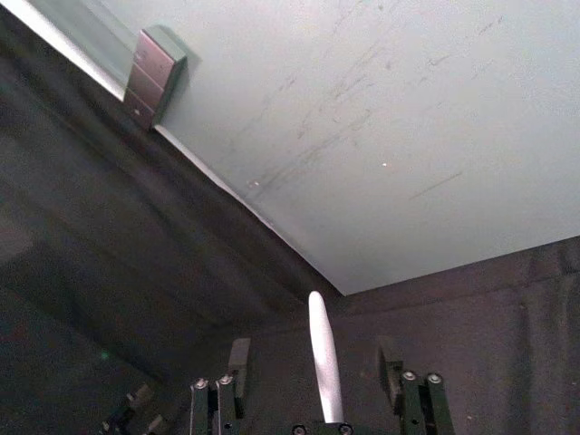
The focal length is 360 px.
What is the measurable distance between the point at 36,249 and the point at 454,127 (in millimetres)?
922

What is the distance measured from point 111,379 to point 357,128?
80.6 centimetres

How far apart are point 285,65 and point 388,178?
0.295 metres

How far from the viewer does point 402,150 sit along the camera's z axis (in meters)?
0.661

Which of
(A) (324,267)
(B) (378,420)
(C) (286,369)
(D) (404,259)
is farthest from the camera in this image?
(A) (324,267)

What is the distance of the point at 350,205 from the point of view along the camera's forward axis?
32.17 inches

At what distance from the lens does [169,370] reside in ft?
3.020

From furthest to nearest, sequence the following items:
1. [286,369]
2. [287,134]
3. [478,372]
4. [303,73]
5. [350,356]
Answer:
[287,134], [303,73], [286,369], [350,356], [478,372]

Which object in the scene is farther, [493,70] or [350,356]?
[493,70]

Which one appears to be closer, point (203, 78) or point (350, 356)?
point (350, 356)

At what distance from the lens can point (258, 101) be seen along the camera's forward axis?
0.739 meters

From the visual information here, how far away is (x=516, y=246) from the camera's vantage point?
687 mm

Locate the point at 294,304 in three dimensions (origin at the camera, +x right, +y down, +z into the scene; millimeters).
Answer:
(13, 247, 1025)

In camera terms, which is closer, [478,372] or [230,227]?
[478,372]

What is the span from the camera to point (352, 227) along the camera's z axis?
86.5cm

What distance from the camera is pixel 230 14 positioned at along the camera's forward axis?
63.6 centimetres

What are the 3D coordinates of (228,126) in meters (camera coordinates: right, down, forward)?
(-0.141, -0.213, 0.827)

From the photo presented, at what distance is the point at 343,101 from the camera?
65.0cm

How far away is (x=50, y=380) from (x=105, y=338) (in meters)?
0.132

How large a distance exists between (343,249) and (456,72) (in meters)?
0.519

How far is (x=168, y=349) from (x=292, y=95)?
2.309 ft

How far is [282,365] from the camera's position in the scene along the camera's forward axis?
20.22 inches

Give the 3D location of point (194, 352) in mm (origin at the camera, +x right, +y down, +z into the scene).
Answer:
(-246, 346, 917)
